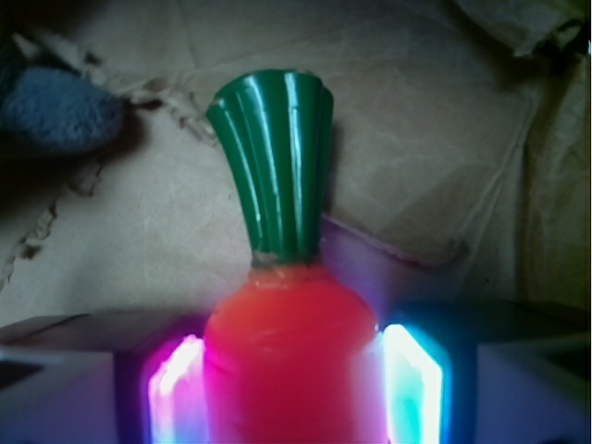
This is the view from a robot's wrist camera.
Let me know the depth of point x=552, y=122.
That's 6.5 centimetres.

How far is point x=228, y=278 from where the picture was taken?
Depth: 6.5 centimetres.

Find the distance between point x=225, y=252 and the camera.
The depth is 6.6 centimetres.

